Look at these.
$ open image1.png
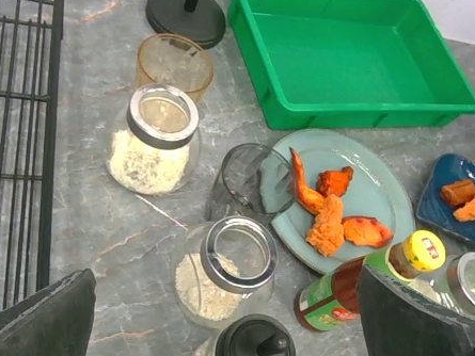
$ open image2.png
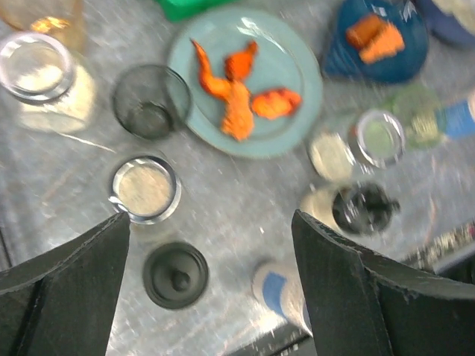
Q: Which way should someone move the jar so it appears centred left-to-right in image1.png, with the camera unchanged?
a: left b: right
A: b
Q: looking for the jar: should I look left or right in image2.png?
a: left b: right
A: a
